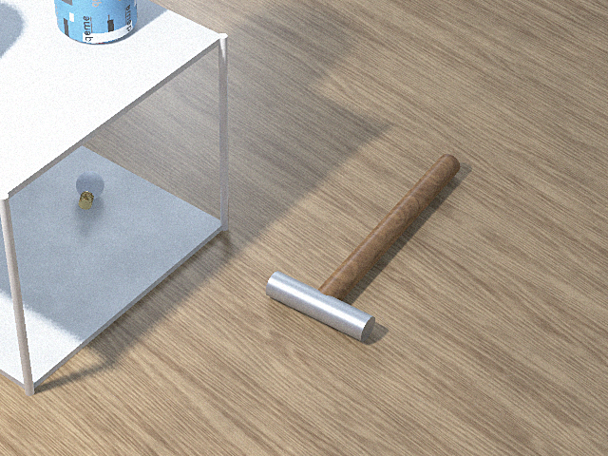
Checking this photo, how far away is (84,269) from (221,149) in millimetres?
183

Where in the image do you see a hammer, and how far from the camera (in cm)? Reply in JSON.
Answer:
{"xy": [362, 259], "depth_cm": 158.6}

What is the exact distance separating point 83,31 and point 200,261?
0.283 metres

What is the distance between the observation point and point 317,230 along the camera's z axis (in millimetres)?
1652

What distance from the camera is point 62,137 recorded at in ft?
4.497

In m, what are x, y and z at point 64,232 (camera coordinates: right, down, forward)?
(-0.245, 0.004, 1.629)

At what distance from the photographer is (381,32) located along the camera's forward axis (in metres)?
1.911

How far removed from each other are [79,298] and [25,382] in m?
0.126

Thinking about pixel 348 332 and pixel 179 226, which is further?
pixel 179 226

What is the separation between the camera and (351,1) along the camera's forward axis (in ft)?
6.420

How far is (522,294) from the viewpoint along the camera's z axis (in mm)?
1590

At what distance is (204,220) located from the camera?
5.404ft

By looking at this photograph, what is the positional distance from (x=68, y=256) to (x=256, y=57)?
15.47 inches

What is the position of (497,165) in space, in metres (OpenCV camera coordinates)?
(0.210, -0.068, 1.735)

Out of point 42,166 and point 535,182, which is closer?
point 42,166

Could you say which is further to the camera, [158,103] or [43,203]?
[158,103]

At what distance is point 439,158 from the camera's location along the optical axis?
1.713m

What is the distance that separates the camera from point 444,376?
1.507m
